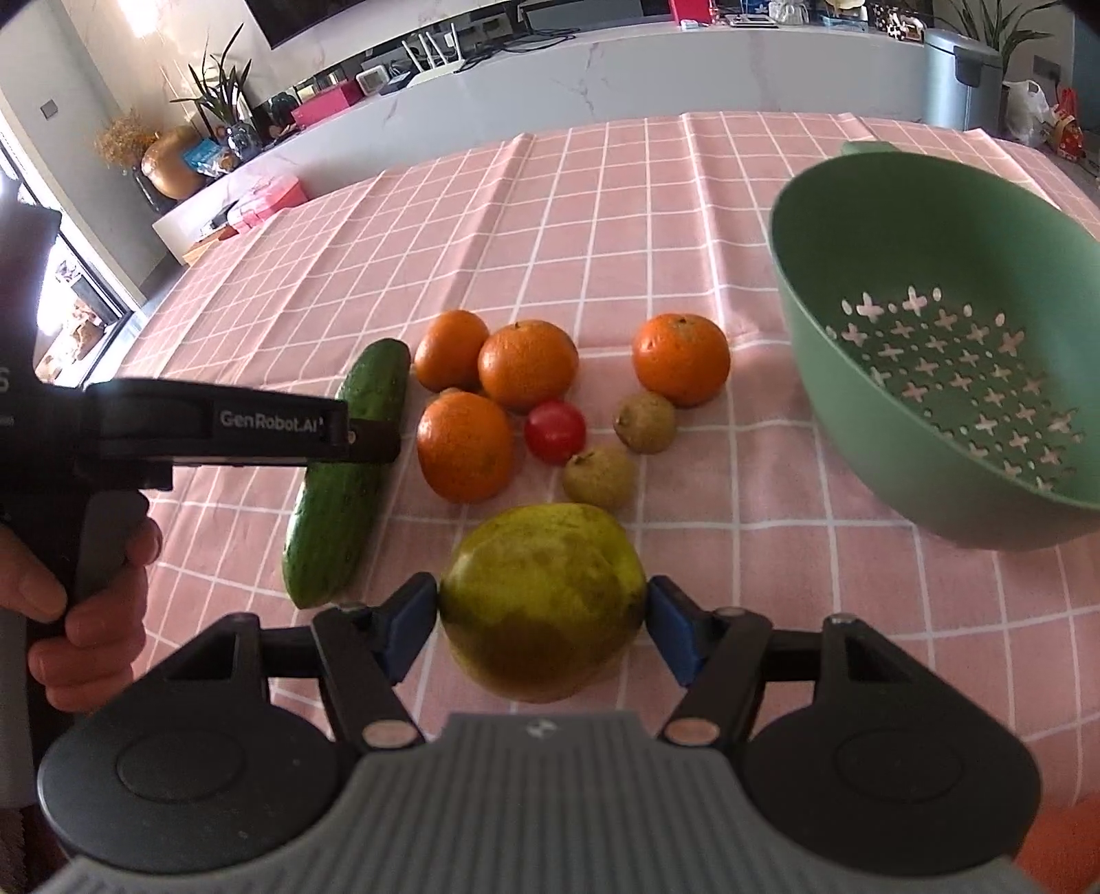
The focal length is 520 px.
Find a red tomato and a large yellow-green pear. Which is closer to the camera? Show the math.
Red tomato: pixel (555, 432), depth ≈ 21.3 cm
Large yellow-green pear: pixel (544, 599), depth ≈ 11.6 cm
Comparison: 11.6 < 21.3
Closer to the camera: large yellow-green pear
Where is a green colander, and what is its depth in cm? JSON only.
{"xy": [956, 358], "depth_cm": 19.5}
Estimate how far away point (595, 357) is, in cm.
25.6
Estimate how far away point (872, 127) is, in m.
0.338
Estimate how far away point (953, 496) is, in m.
0.113
